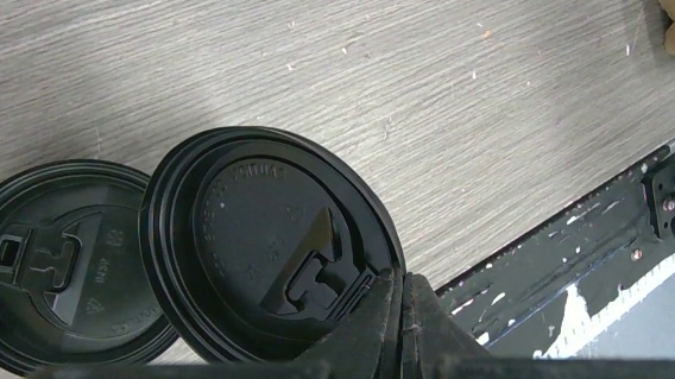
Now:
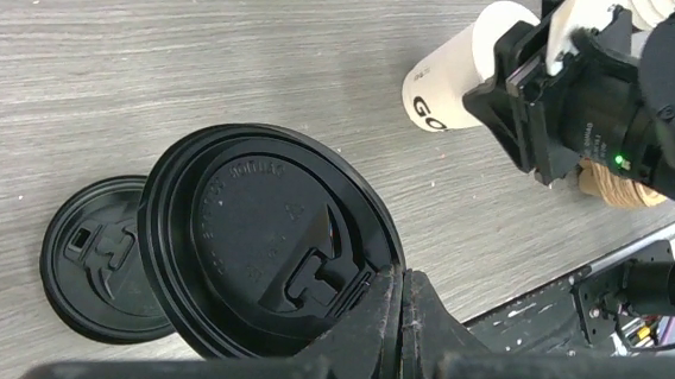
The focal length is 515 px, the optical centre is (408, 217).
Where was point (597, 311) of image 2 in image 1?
[672, 203]
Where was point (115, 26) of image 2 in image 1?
out of view
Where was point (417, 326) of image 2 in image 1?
on the gripper
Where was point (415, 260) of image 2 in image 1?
[452, 181]
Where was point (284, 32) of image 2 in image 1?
out of view
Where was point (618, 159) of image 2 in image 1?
moved
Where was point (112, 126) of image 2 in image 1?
[14, 74]
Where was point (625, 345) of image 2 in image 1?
out of view
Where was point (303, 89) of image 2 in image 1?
out of view
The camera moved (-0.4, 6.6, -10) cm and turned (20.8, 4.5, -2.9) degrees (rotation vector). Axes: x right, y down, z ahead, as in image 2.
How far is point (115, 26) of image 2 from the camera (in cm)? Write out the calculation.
Same point in image 1: out of view, so can't triangulate
Depth by eye ≈ 32.6 cm
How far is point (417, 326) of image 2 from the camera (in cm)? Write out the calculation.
Same point in image 1: it moves with the camera, so can't triangulate
Depth by eye ≈ 9.9 cm
